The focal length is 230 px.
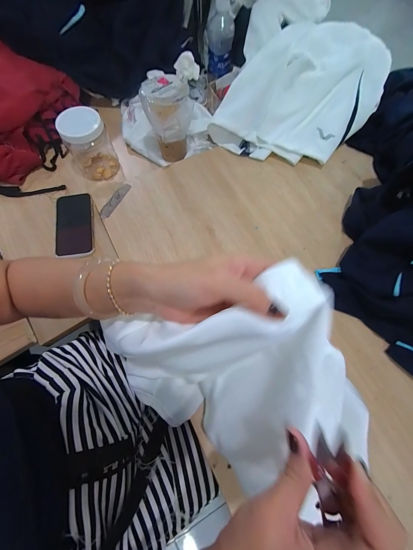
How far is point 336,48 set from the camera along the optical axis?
21.68 inches

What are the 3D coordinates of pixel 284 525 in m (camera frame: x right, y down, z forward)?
(0.050, 0.160, 0.147)

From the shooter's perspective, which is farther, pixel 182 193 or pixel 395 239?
pixel 182 193

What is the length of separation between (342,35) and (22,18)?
737 mm

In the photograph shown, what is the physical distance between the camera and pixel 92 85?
642 millimetres

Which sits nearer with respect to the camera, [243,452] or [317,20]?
[243,452]

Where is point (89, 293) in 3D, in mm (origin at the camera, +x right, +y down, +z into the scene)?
(-120, 19, 236)

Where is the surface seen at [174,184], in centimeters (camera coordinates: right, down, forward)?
(-7.3, -20.4, 52.4)

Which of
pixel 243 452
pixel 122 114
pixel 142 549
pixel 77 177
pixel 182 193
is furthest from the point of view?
pixel 122 114

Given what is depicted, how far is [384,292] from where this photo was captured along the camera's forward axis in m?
0.391

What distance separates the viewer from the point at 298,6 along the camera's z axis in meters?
0.554

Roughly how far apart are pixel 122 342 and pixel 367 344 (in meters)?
0.409

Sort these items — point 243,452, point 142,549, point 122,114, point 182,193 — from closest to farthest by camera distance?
point 243,452 < point 142,549 < point 182,193 < point 122,114

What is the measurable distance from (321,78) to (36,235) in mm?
731

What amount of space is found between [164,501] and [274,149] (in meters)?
0.717

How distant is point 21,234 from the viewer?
511 millimetres

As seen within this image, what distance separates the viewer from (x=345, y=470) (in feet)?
0.489

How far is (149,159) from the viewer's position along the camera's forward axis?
2.023 feet

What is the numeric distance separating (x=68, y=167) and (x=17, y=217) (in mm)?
175

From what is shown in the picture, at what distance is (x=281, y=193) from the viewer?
1.726 feet

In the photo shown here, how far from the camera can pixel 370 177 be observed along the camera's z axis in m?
0.546

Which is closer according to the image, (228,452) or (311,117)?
(228,452)

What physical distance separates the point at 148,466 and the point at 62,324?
290 millimetres
